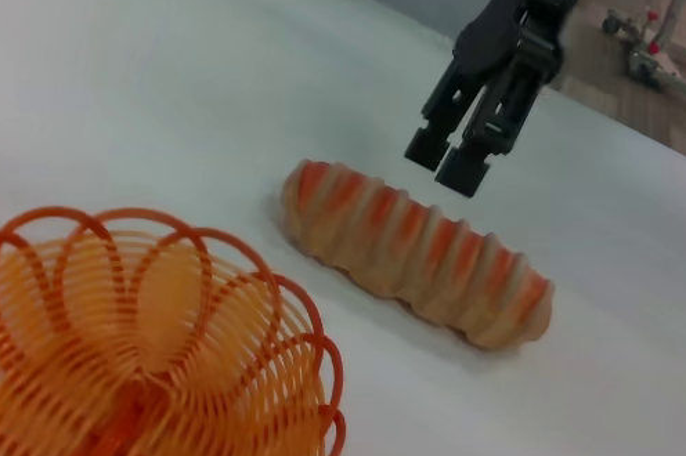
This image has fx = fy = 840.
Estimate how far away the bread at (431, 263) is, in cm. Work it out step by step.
Real size ≈ 13.6 cm
Edge pixels: (284, 190), (549, 322)
Size in pixels = √((549 − 284)² + (322 − 190)²) = 296 px
Depth = focal length × real size / size in pixels = 840 × 13.6 / 296 = 38.6 cm
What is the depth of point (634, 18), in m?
4.12
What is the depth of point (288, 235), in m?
0.41
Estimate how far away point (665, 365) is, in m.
0.44
